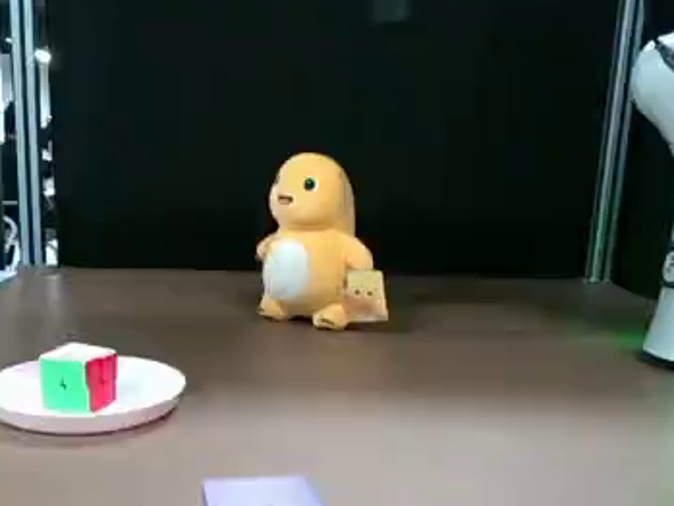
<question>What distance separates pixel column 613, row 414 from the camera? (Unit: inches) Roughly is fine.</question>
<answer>29</answer>
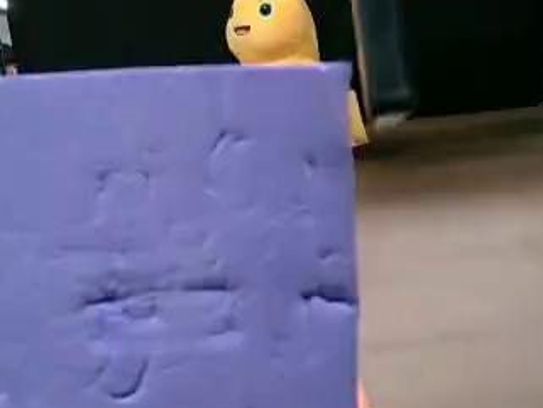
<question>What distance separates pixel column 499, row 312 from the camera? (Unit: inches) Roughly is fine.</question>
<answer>12</answer>
